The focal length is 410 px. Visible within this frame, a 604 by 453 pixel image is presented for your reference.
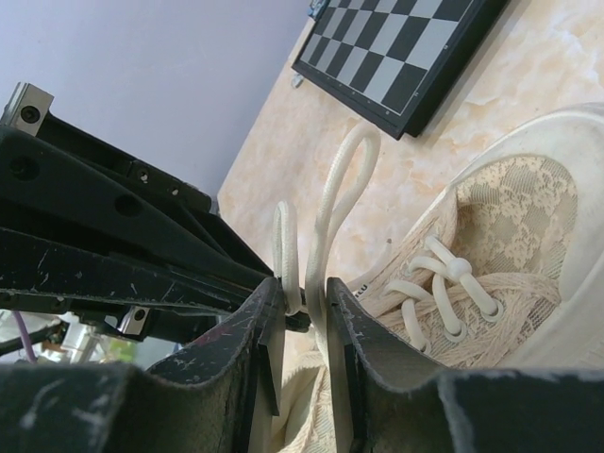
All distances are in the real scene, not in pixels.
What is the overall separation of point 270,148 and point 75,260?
1.496ft

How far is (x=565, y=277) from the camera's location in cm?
13.3

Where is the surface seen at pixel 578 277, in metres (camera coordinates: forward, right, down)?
(0.131, 0.092, 0.017)

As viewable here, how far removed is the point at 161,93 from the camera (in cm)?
69.3

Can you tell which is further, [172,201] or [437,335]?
[172,201]

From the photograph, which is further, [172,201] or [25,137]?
[172,201]

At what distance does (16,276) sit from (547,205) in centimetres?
18.8

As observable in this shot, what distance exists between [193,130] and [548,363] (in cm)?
69.2

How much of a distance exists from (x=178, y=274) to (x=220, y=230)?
52 mm

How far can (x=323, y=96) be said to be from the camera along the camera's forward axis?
0.48 metres

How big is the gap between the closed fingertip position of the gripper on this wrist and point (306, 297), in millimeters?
8

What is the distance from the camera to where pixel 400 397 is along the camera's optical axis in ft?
0.14

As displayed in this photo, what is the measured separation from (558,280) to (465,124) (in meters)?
0.16

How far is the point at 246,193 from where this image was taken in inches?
23.64

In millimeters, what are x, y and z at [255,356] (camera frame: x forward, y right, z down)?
(93, -11, 30)

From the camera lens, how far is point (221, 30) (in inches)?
26.13

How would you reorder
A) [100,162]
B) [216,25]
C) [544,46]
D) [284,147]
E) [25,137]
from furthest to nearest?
[216,25], [284,147], [544,46], [100,162], [25,137]

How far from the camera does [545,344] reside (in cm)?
13.9

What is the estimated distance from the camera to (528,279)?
14.1 centimetres

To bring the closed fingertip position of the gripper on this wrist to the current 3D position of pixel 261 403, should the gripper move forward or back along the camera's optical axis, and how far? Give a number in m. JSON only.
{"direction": "back", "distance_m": 0.047}

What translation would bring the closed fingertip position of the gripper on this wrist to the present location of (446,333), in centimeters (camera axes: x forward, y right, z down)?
(0.9, 5.6, 2.1)

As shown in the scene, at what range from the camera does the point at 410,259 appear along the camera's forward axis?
0.19m

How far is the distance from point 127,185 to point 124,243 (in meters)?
0.03

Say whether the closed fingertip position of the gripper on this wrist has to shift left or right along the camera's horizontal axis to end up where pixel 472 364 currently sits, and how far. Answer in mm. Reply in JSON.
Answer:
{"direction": "right", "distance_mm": 63}

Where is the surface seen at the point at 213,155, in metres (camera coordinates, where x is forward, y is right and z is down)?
(0.766, -0.163, -0.133)

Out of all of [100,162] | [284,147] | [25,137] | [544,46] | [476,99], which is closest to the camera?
[25,137]

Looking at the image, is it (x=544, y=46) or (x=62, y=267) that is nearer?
(x=62, y=267)
